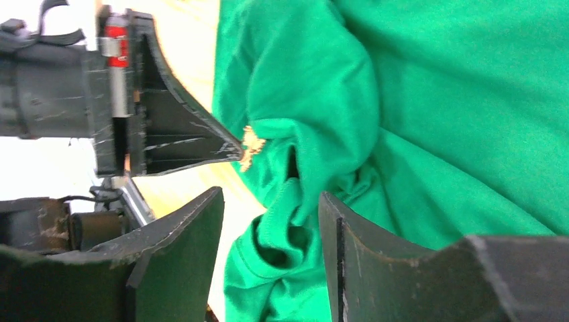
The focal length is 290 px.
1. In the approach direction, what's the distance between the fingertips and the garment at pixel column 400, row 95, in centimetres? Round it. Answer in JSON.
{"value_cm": 8}
